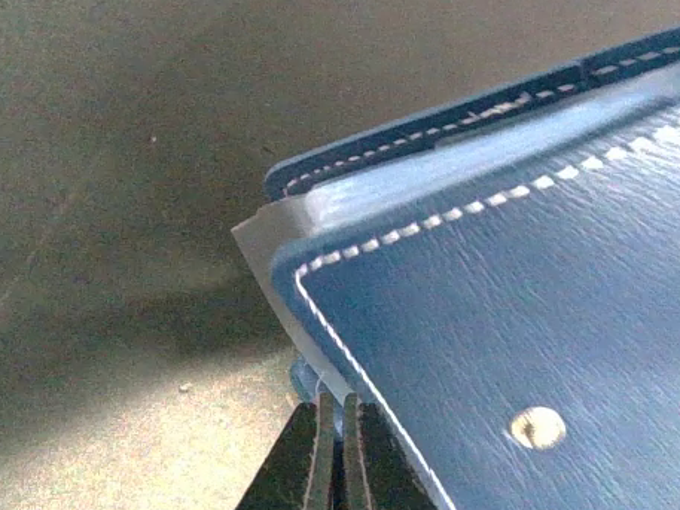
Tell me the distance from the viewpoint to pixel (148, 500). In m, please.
That's 0.142 meters.
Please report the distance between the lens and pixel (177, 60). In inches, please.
Maybe 5.6 inches.
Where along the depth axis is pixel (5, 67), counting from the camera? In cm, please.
It's about 12.4 centimeters away.
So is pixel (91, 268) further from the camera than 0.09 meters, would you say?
yes
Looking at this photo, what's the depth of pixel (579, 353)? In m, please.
Approximately 0.090 meters.
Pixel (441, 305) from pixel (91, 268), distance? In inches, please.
About 3.4 inches, straight-line.
